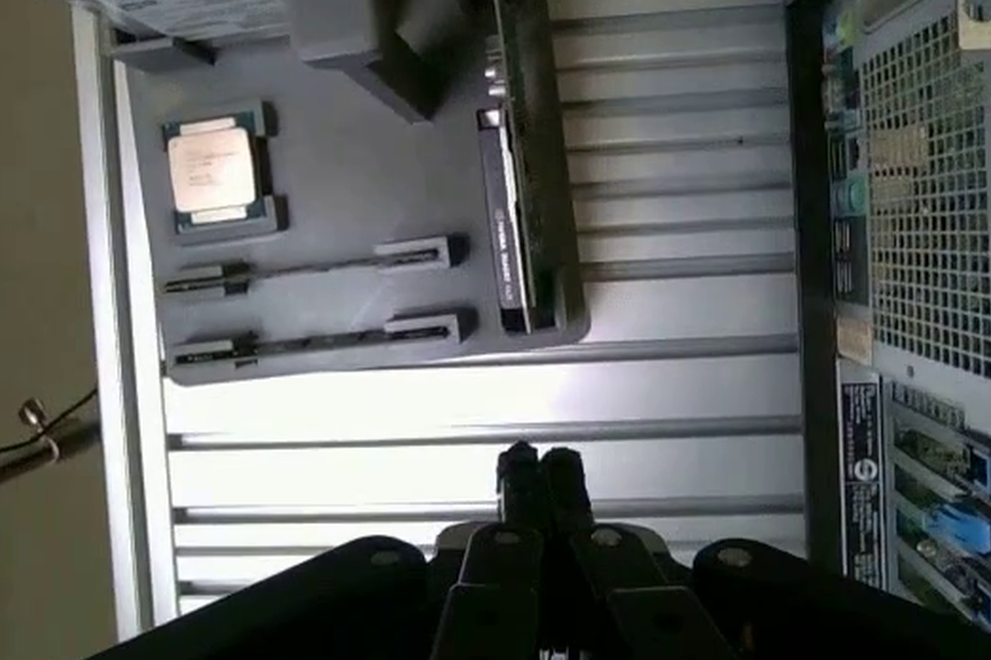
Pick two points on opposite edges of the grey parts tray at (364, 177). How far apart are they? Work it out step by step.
True size: about 21.2 cm
Opposite edges: (143, 184), (560, 130)
Apparent size = sqrt((560 - 143)^2 + (184 - 130)^2) = 420 px
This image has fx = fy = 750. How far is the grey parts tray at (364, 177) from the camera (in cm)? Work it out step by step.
Distance from the camera = focal length * true size / apparent size = 750 * 21.2 / 420 = 37.9 cm
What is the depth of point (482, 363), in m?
0.37
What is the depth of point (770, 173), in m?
0.35
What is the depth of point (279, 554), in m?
0.39
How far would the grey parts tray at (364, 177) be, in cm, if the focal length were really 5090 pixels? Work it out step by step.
Distance from the camera = focal length * true size / apparent size = 5090 * 21.2 / 420 = 256.9 cm
